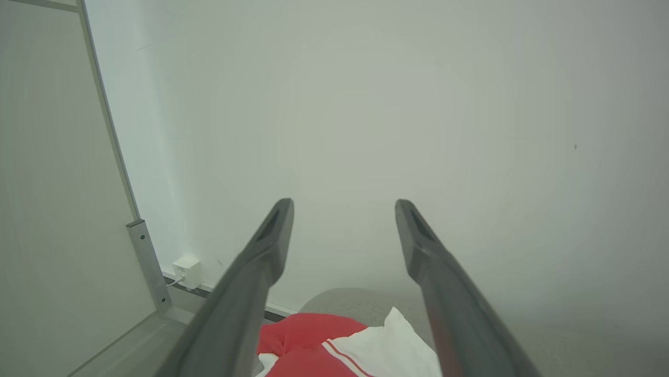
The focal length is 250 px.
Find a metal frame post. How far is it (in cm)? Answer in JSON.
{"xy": [148, 264], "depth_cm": 70.6}
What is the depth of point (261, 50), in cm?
55.6
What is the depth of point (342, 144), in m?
0.544
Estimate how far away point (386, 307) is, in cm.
40.9
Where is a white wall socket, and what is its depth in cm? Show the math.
Pixel: (187, 273)
Edges: (184, 255), (192, 289)
Size in the image = √((192 - 184)² + (289 - 255)²) = 35 px
Real size ≈ 11.9 cm
Distance from the camera = focal length × real size / size in the image = 250 × 11.9 / 35 = 85.0 cm
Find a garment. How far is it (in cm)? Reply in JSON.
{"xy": [334, 348], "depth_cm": 31.2}
